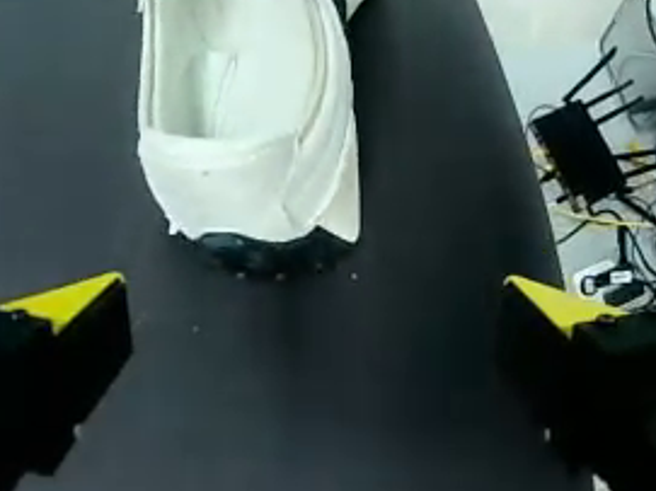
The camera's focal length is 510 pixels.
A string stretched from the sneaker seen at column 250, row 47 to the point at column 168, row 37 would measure 4 cm.
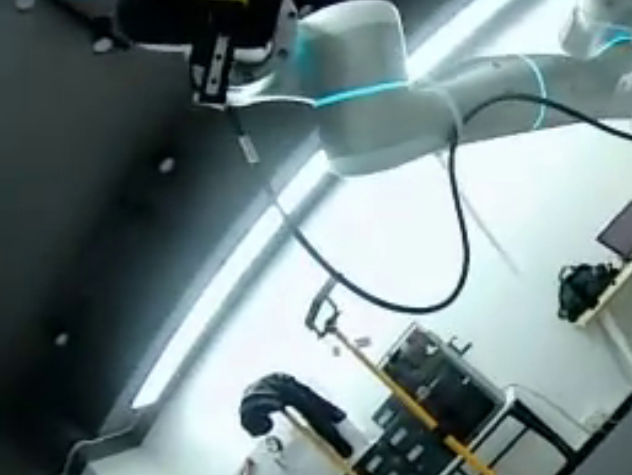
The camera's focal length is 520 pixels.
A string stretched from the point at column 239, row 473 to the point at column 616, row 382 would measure 266 cm.
